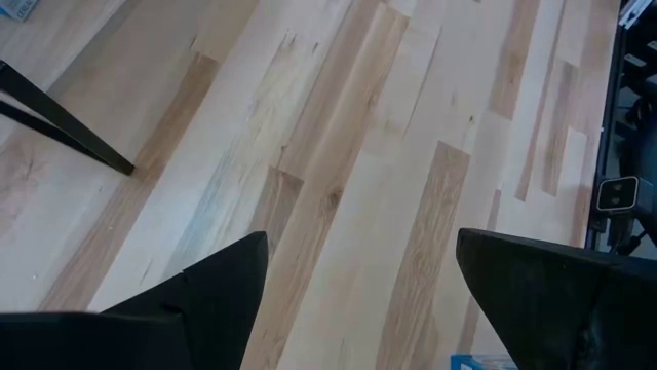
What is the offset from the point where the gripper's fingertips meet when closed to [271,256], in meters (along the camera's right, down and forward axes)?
(-0.070, 0.049, 0.223)

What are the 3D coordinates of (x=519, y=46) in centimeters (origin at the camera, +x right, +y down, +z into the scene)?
(27.8, -20.8, 48.5)

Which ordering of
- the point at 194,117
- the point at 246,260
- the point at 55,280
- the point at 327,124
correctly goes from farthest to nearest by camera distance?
the point at 327,124 > the point at 194,117 > the point at 55,280 > the point at 246,260

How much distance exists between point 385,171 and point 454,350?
8.29 inches

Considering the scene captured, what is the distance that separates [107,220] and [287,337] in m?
0.20

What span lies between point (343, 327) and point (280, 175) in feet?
0.55

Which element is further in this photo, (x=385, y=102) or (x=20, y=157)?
(x=385, y=102)

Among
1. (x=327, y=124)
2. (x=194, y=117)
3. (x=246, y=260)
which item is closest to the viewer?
(x=246, y=260)

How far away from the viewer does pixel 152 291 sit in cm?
6.7

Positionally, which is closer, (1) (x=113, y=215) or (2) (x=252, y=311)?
(2) (x=252, y=311)

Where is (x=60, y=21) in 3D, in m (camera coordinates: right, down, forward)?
(-0.270, -0.167, 0.328)

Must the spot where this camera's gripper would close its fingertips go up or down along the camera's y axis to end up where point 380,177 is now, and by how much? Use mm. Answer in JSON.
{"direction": "up", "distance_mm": 32}

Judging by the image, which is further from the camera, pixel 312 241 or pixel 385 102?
pixel 385 102

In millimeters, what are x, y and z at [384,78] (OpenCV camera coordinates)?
(66, -136, 413)

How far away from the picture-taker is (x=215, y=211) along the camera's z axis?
32.7 centimetres

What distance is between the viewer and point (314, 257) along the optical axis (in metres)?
0.34

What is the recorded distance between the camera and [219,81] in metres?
0.36

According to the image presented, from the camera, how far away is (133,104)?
0.33 m

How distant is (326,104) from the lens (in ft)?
1.26

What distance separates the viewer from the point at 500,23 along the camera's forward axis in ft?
1.59

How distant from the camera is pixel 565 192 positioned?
17.47 inches

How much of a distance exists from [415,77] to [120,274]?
0.39 meters

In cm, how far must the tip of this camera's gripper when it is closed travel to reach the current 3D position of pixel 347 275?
24.8

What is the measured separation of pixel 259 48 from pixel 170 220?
0.21 metres

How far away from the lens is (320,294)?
33.6 cm

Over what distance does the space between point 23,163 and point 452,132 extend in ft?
1.47

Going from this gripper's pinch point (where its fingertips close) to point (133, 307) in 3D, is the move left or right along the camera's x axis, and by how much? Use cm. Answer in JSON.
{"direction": "left", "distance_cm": 4.6}
